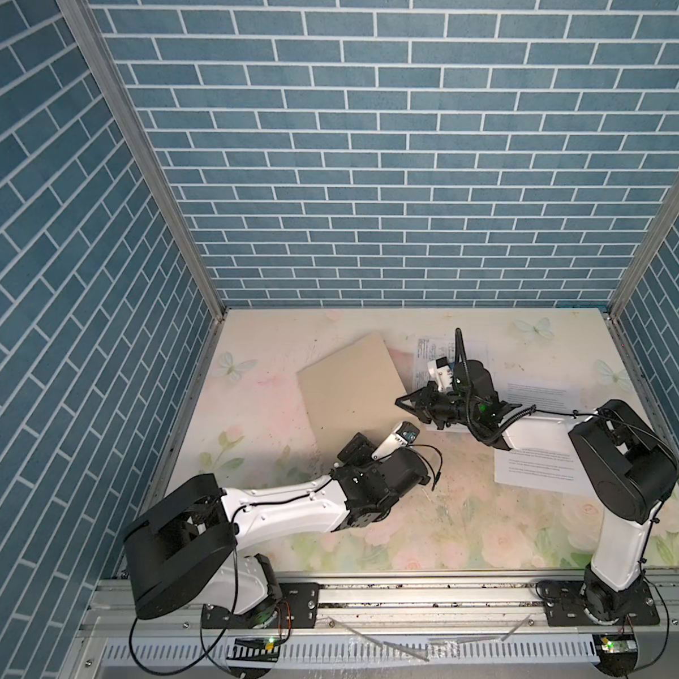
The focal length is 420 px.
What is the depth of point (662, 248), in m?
1.08
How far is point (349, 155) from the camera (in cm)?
92.7
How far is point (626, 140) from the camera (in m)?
0.90
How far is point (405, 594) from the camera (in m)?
0.78
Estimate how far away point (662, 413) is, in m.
1.07
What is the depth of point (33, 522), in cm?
63.7
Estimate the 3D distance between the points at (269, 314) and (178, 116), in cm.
54.2
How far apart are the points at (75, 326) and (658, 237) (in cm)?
130.4
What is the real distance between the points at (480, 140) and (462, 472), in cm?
72.3
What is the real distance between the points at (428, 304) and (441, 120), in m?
0.53
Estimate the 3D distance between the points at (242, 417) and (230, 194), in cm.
53.6
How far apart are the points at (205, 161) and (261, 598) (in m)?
0.88
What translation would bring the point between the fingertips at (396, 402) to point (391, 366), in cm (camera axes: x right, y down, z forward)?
-1.2, -7.4, 7.9
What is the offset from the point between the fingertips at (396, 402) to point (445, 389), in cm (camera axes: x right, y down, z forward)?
10.2, -3.2, -3.4
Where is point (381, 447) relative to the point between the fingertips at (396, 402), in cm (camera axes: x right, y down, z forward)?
-2.5, 6.5, -14.1
